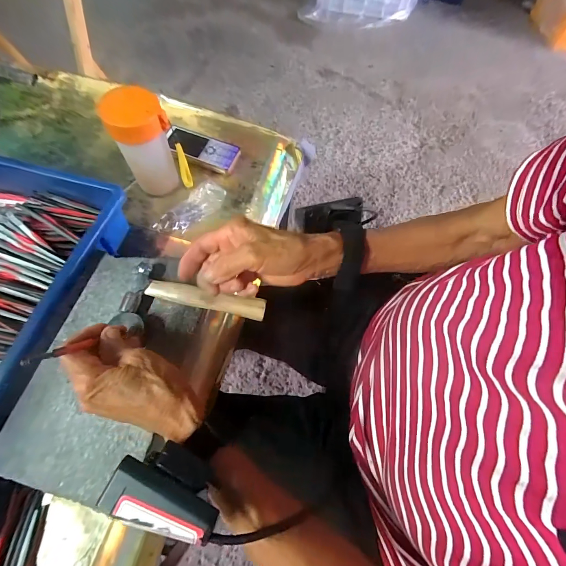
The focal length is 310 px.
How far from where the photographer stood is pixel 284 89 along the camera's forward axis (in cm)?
142.1

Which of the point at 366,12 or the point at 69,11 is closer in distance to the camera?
the point at 69,11

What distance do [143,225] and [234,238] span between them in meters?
0.250

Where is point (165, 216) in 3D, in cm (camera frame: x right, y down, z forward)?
(-17.5, -9.8, 46.6)

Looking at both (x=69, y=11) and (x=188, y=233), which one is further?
(x=69, y=11)

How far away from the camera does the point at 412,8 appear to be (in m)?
1.715

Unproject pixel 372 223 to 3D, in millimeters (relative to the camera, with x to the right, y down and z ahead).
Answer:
(325, -215, 1139)

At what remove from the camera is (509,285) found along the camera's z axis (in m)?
0.211

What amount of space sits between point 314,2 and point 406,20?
1.718 feet

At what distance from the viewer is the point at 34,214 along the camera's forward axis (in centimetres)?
38.5

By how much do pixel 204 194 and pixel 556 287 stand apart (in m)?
0.420

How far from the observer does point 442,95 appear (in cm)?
146.4

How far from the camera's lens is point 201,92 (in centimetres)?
146.5

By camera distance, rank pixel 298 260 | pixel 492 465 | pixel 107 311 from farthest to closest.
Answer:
pixel 107 311 → pixel 298 260 → pixel 492 465

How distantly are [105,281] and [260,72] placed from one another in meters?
1.455

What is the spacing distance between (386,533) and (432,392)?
18.0 cm

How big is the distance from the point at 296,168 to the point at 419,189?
86.4 cm

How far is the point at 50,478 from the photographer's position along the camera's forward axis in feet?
0.882

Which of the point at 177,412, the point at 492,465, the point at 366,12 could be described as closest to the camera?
the point at 492,465

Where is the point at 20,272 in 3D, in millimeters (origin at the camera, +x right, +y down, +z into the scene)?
(-295, -12, 353)

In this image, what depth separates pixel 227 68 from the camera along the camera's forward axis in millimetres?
1372

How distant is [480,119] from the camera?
1409 mm

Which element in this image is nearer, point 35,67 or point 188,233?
point 188,233
